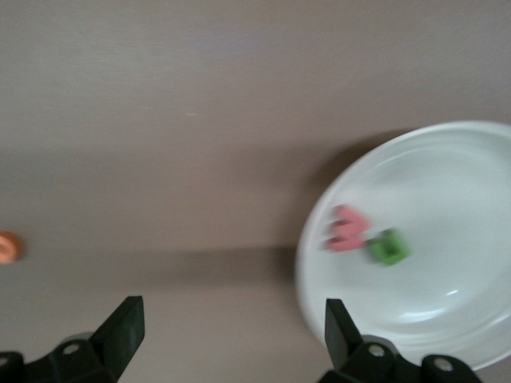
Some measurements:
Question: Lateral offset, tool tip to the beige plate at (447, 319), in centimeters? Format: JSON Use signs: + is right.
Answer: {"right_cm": 16.8}

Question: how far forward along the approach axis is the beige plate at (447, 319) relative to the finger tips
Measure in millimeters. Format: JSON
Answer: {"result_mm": 80}

